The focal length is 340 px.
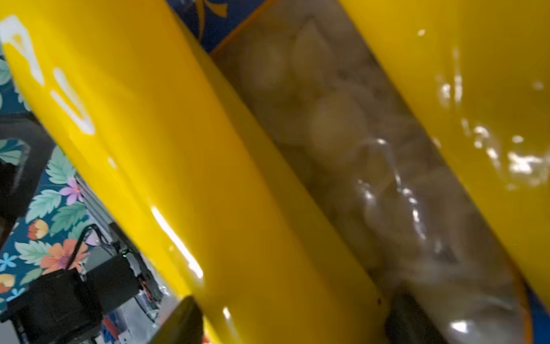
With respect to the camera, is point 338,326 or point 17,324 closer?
point 338,326

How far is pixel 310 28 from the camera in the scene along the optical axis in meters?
0.08

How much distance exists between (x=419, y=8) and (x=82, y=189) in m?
0.81

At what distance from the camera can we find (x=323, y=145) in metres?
0.09

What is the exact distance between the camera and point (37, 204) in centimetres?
72.0

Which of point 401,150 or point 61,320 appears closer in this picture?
point 401,150

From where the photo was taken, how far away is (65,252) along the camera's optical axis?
2.571ft

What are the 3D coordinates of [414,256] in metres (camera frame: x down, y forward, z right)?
(0.021, 0.092, 0.038)

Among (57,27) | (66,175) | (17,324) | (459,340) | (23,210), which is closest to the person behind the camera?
(57,27)

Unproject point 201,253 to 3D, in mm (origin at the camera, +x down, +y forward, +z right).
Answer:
(17, 83, -17)

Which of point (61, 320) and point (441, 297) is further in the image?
point (61, 320)

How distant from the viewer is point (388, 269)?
9.7cm

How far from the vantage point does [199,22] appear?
97mm

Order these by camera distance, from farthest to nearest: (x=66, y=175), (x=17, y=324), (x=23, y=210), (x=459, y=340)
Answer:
(x=66, y=175) > (x=17, y=324) > (x=23, y=210) > (x=459, y=340)

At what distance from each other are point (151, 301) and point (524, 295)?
0.53 metres

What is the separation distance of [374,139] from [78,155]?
7.9 cm

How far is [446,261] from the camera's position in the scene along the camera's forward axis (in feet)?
0.29

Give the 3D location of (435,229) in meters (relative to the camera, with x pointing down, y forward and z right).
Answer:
(0.013, 0.085, 0.041)

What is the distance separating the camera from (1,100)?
0.63 metres

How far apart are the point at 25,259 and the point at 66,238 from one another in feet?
0.24

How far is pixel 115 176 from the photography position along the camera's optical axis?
8.6 cm

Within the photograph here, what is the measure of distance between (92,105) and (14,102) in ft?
2.39

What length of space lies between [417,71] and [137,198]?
6.9cm
